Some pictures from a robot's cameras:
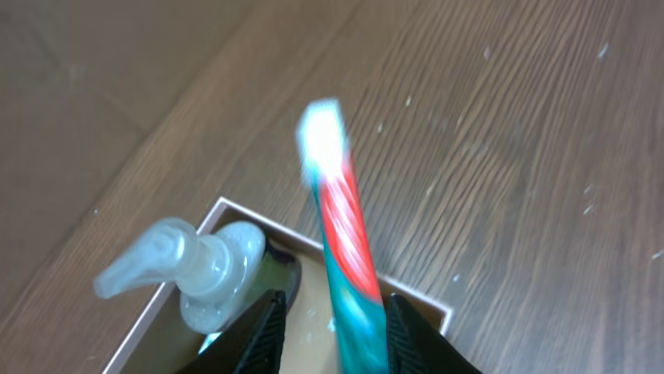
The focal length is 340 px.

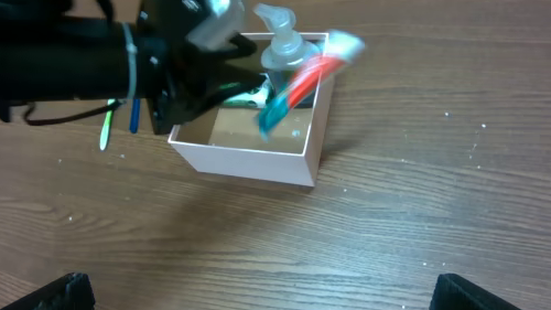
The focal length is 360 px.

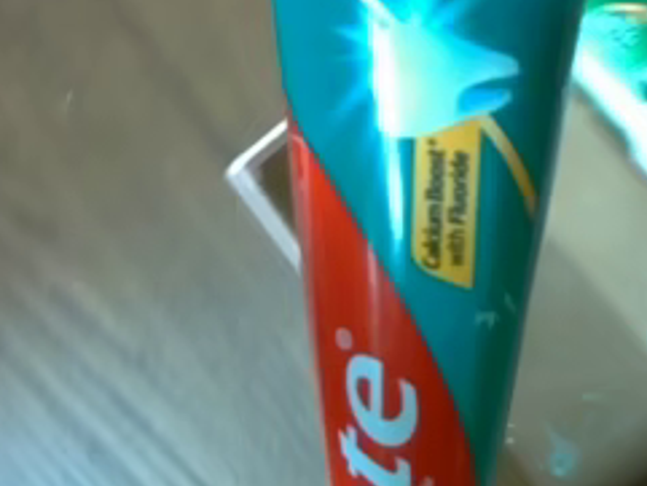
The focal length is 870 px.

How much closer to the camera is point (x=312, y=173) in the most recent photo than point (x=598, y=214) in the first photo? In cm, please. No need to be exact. 22
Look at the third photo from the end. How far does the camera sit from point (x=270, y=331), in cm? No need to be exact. 8
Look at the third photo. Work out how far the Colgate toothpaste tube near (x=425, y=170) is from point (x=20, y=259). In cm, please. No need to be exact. 38
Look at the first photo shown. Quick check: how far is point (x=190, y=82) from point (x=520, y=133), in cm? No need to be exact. 44
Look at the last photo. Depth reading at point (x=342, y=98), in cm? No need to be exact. 7
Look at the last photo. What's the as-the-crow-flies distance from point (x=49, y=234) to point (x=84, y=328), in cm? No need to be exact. 5
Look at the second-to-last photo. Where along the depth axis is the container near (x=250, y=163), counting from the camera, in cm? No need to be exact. 47
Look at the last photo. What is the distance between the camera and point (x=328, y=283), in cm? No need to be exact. 7
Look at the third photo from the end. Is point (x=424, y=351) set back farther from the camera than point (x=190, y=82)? No
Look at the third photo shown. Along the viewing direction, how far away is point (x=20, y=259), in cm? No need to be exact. 42
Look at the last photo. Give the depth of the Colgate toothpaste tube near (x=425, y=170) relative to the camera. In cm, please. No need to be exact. 7
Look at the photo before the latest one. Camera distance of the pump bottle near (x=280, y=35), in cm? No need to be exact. 44
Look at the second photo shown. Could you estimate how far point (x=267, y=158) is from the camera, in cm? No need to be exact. 44
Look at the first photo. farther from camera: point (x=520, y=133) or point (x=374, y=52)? point (x=374, y=52)
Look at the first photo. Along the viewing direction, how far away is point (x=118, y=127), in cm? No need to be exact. 43
